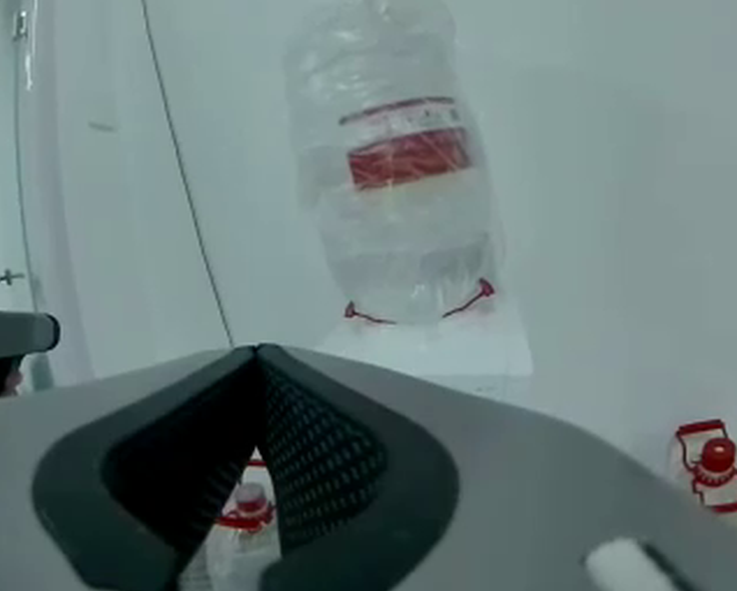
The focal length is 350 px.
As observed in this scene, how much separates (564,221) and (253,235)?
0.626 meters

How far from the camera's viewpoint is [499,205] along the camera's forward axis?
641mm

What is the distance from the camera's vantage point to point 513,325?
0.507 metres

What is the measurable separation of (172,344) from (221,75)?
0.741 metres

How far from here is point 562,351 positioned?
69.2cm

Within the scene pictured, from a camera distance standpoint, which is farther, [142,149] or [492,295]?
[142,149]

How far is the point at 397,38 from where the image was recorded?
0.358 meters

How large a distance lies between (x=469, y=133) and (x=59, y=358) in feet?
3.224

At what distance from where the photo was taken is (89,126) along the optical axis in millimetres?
679

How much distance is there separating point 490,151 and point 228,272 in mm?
622

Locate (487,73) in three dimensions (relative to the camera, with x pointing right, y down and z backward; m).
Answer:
(0.244, -0.385, -0.571)

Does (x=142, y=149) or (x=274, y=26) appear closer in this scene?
(x=274, y=26)

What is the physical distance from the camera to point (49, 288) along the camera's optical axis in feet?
2.080

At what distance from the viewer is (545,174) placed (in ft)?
1.995

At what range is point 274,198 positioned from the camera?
0.723 meters

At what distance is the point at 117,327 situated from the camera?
815 mm

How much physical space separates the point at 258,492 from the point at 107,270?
2.176 feet

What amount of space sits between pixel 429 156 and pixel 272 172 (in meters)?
0.420

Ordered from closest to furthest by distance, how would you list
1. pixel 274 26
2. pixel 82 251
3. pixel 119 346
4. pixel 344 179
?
pixel 344 179 < pixel 274 26 < pixel 82 251 < pixel 119 346

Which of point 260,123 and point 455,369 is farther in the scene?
point 260,123

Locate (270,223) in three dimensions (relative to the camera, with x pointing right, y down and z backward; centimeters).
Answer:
(-21.3, -15.2, -74.1)

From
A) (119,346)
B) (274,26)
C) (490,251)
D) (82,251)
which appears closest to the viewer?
(490,251)

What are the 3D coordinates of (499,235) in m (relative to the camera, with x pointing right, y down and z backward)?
(0.242, -0.100, -0.657)
